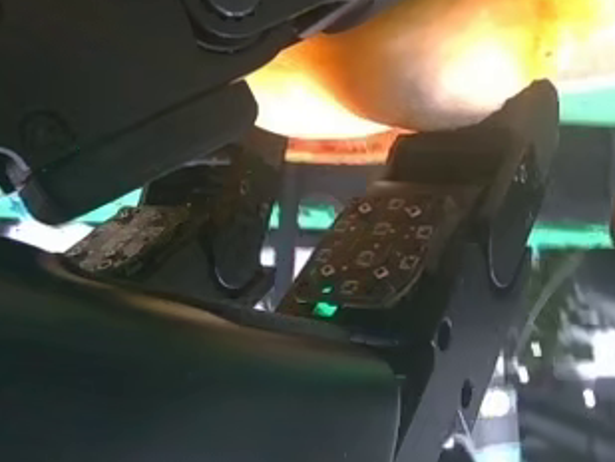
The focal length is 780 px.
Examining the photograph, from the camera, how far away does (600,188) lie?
1.008m

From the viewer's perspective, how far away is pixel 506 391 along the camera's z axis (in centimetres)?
123.9

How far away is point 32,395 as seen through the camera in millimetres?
55

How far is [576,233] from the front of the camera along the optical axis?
3.424ft

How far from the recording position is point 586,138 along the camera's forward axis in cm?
100.2

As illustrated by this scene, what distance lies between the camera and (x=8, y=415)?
0.055m

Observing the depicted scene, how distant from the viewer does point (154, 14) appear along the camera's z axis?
0.079 metres

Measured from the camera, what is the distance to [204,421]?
0.064 meters

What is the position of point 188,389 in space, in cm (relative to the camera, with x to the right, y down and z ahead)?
(-0.9, 1.2, 6.3)

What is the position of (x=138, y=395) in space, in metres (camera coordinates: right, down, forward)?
(-0.012, 0.012, 0.060)

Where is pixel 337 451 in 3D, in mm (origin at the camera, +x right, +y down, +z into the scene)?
(3, 20, 73)

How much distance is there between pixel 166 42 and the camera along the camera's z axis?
80mm
